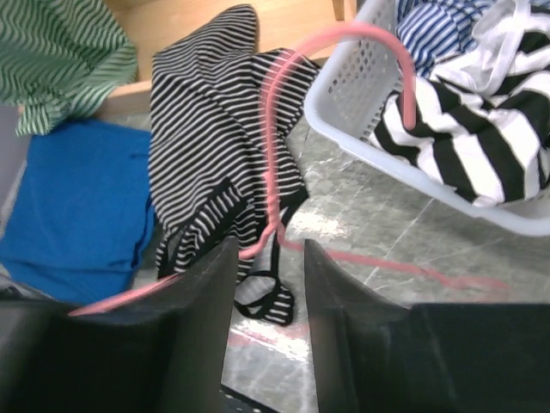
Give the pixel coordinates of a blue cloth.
(77, 198)
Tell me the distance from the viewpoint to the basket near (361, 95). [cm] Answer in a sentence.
The distance from the camera to the basket near (361, 95) comes out to 41.8 centimetres.
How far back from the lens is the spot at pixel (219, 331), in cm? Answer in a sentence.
The range from the camera to the spot at pixel (219, 331) is 11.1 centimetres.
